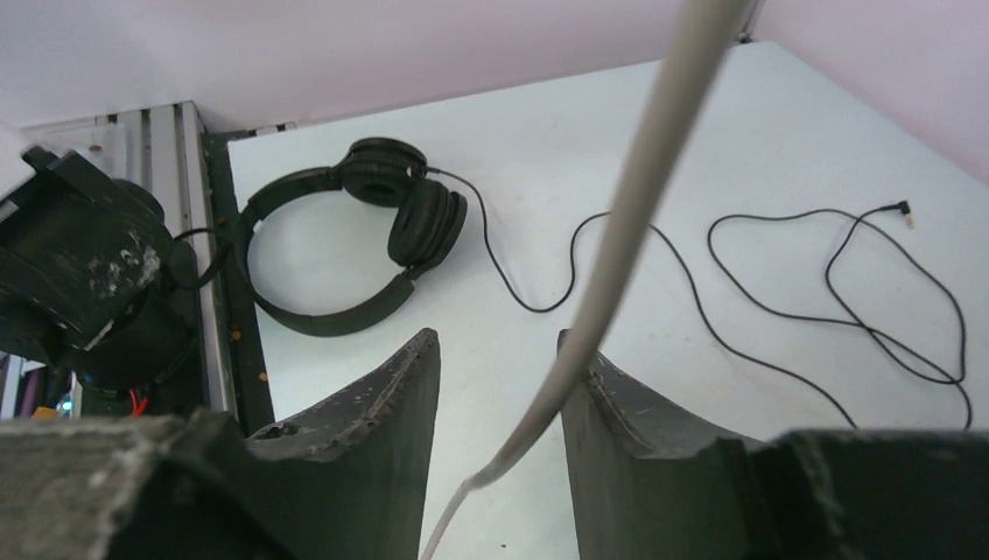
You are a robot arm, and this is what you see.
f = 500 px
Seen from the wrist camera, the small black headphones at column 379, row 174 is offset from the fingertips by 92 millimetres left.
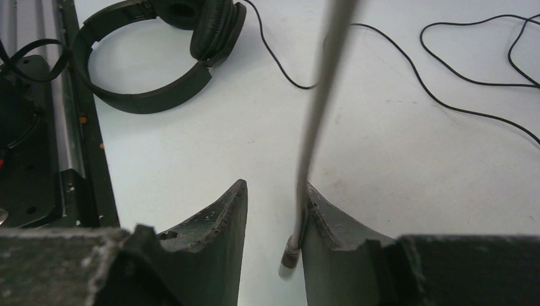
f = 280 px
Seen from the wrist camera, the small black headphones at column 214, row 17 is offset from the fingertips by 51 millimetres left.
